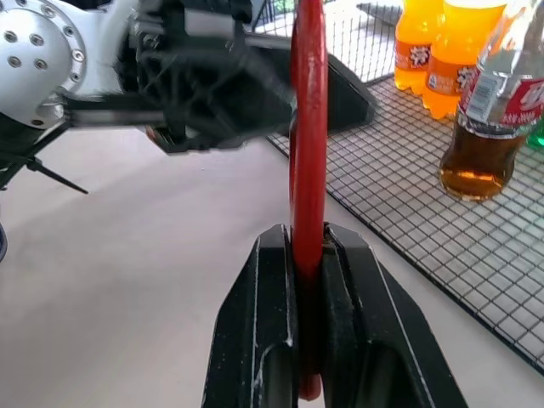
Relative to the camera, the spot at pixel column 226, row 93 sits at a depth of 10 cm.
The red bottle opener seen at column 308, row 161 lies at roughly 7 cm from the camera.
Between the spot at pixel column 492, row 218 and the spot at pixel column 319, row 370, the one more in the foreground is the spot at pixel column 319, row 370.
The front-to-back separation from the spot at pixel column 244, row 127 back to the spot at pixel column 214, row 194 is 23 cm.
